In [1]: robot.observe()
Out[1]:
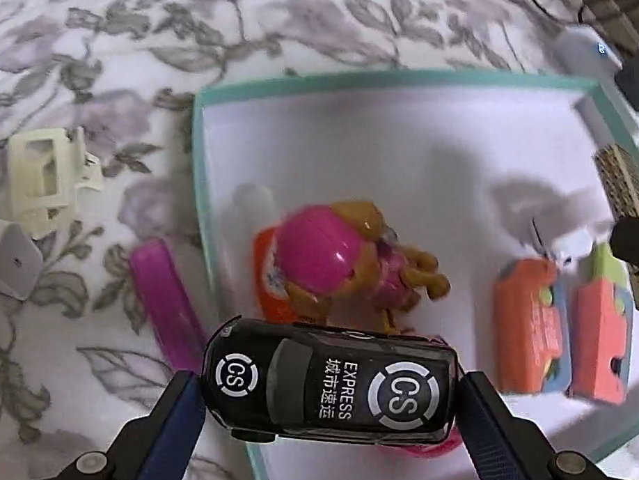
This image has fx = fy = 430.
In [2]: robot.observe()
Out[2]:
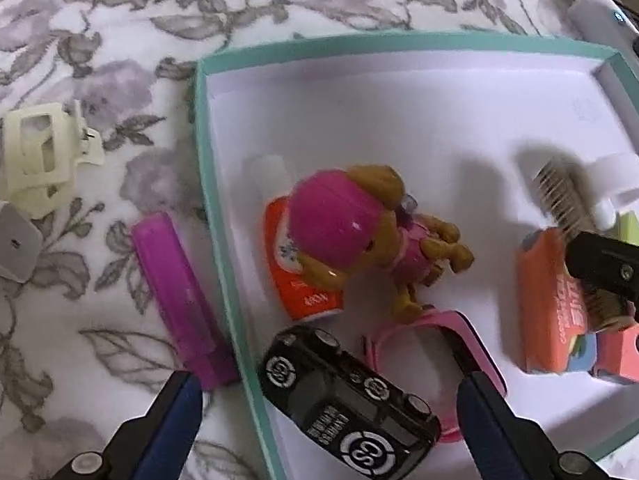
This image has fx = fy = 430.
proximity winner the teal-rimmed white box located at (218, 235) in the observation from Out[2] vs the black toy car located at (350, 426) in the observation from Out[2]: The black toy car.
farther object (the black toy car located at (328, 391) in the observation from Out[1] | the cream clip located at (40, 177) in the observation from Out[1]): The cream clip.
